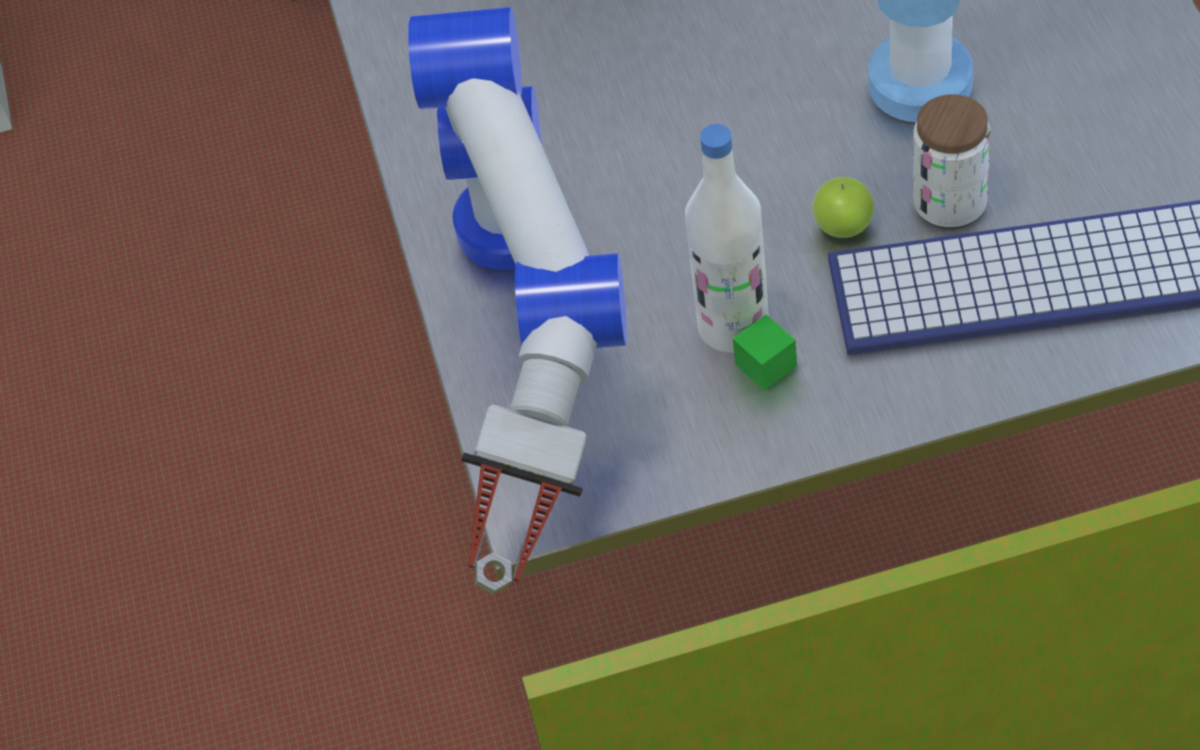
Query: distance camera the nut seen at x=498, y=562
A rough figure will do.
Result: 2.2m.
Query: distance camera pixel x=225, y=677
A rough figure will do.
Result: 3.2m.
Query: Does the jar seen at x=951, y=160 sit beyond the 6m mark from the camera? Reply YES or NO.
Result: NO.
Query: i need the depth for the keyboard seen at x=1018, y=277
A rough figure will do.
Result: 2.5m.
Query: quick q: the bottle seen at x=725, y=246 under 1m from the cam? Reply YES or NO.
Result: NO.
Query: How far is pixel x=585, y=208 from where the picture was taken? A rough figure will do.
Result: 2.6m.
